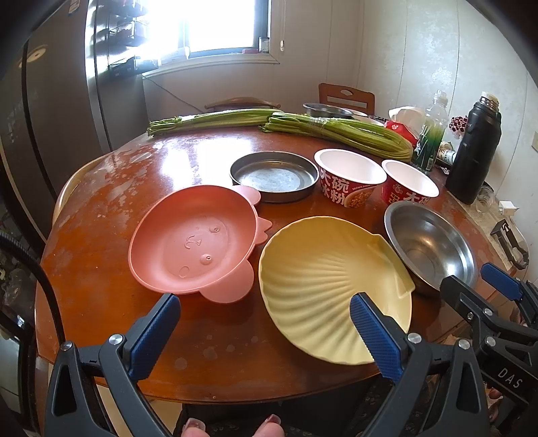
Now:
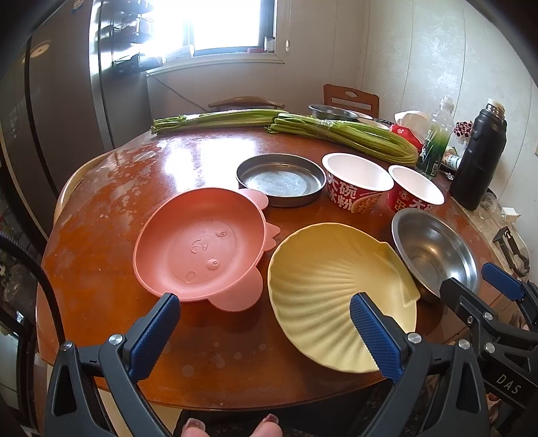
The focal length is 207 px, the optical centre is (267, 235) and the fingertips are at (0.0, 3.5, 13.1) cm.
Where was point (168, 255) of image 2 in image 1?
[162, 251]
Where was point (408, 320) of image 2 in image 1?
[403, 313]
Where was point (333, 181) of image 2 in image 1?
[326, 175]
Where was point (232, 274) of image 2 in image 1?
[225, 267]
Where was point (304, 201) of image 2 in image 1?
[297, 197]
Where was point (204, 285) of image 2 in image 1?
[197, 279]
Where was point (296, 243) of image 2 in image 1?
[288, 236]
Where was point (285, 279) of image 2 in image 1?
[277, 271]
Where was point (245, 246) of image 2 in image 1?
[238, 241]
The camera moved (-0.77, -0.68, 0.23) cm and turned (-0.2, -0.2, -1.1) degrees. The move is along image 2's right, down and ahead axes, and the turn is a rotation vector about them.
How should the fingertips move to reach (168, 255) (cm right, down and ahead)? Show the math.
Same point in image 1: (162, 251)
Lens distortion: small
With the camera's turn undone = (162, 251) rotated by (0.2, 0.2, 1.1) degrees = (163, 248)
Parallax in y = 248 - 255 = -7 px, too small to triangulate
Depth ≈ 20.3 cm
Right of the camera ≈ -10.6 cm
Down from the camera ≈ 2.1 cm
Offset = (right, down, depth) - fingertips = (-10.6, 2.1, 20.3) - (0.0, 3.5, 13.1) = (-10.6, -1.4, 7.2) cm
Is that point where the fingertips would close? no
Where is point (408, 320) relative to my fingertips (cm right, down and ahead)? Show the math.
Same point in image 1: (403, 313)
Lens distortion: too large to triangulate
Depth ≈ 14.1 cm
Right of the camera ≈ 12.6 cm
Down from the camera ≈ 7.7 cm
Offset = (right, down, depth) - fingertips = (12.6, 7.7, 14.1) - (0.0, 3.5, 13.1) = (12.6, 4.2, 1.0) cm
Is that point where the fingertips would close? no
